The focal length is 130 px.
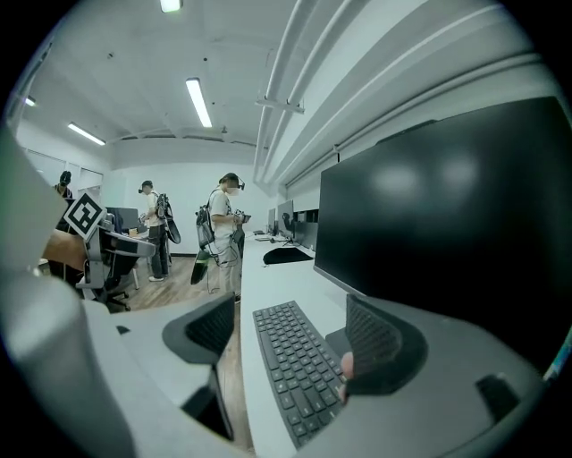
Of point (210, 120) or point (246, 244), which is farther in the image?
point (210, 120)

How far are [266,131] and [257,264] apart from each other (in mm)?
1473

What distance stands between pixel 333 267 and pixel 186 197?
4.12m

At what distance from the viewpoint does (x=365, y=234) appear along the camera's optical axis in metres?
0.26

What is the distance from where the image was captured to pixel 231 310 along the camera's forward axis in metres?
0.08

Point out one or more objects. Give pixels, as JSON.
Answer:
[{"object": "keyboard", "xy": [295, 362]}]

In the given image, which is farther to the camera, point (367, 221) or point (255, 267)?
point (255, 267)

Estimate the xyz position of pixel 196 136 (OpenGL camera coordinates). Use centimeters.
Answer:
(-273.2, 272.9, -313.5)

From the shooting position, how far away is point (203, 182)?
327.1 cm

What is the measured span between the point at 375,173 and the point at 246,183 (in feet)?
12.57

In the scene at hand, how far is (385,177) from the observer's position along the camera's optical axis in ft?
0.69

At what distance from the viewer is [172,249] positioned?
9.948 ft

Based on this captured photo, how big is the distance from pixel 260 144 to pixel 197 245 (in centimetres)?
308.9

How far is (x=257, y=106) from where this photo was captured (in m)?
2.18

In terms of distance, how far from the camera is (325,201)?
1.282ft

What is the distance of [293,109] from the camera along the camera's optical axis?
0.96 meters

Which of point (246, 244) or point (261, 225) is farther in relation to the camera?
point (261, 225)

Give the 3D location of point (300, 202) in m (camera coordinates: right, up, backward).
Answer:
(0.220, 0.417, -2.225)
